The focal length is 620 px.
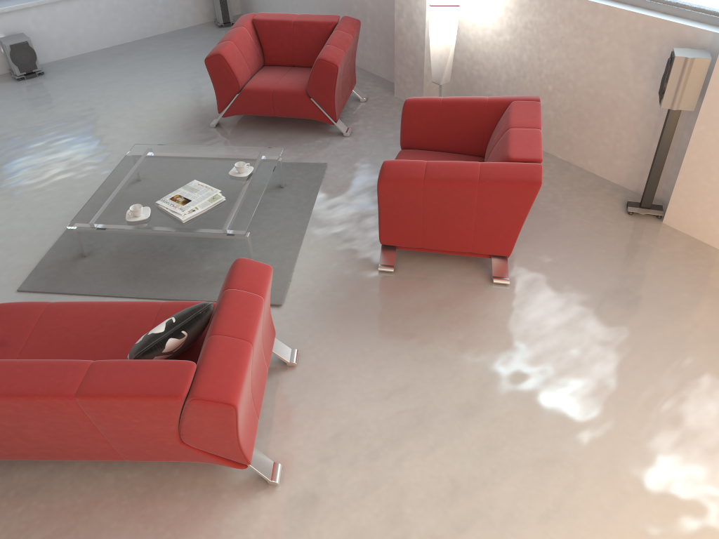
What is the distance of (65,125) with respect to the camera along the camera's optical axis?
573 centimetres

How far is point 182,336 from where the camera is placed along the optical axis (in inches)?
103

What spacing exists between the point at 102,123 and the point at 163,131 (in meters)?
0.65

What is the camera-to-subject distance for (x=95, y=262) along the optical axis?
4097mm

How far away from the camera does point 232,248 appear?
4.17m

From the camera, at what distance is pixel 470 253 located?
152 inches

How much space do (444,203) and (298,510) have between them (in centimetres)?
186

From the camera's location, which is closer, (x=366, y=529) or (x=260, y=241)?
(x=366, y=529)

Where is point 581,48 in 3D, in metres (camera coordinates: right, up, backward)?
(1.57, 1.57, -4.41)

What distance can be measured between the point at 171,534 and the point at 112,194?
95.8 inches

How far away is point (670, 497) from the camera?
2.69 metres

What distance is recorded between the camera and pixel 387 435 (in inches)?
117

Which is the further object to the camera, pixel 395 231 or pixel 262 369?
pixel 395 231

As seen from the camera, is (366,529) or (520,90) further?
(520,90)

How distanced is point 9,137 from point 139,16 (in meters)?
2.59

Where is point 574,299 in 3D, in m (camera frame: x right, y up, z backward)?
(1.27, -0.18, -3.68)

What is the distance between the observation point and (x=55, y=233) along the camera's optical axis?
173 inches

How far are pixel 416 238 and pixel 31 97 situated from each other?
4.63 m

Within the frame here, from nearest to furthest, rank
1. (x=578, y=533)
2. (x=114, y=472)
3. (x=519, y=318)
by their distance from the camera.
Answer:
(x=578, y=533) → (x=114, y=472) → (x=519, y=318)

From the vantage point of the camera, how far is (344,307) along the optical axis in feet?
12.1

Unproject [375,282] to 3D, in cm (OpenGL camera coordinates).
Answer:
(10, -8, -386)

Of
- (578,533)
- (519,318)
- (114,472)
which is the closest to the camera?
(578,533)

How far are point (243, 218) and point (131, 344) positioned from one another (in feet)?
4.04
